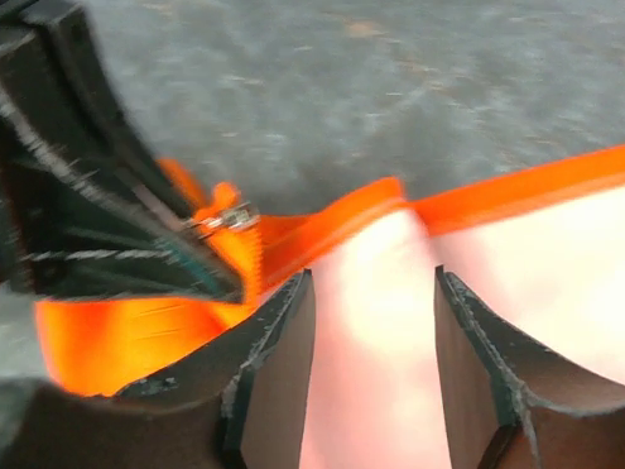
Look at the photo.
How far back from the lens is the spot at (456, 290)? 123 millimeters
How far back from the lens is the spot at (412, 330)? 262 millimeters
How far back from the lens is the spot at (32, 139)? 172 millimeters
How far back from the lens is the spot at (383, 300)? 266 millimeters
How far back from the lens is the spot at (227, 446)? 65 millimeters
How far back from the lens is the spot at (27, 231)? 200 millimeters
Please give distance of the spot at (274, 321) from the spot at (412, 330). 167 millimeters
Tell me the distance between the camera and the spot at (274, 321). 107 millimeters
